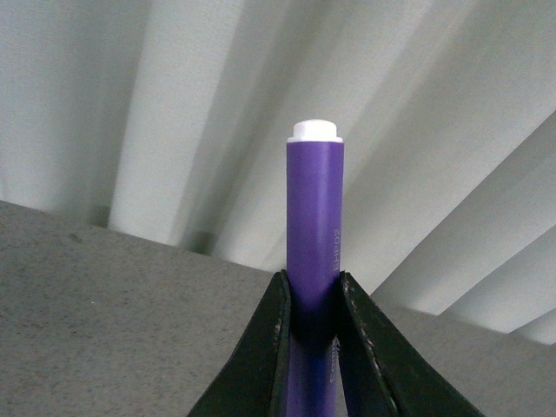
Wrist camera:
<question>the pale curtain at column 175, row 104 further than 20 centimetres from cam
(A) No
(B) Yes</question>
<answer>B</answer>
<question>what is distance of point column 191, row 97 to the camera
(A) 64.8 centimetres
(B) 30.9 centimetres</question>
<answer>B</answer>
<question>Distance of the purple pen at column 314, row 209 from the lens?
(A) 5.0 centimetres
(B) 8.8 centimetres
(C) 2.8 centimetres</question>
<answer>B</answer>
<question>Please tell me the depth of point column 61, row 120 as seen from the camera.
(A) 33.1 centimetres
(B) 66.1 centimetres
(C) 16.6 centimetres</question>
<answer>A</answer>
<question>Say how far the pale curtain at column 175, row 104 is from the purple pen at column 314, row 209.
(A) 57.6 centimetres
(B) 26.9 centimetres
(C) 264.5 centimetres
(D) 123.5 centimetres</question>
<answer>B</answer>
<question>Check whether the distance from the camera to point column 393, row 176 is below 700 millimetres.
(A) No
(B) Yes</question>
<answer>B</answer>
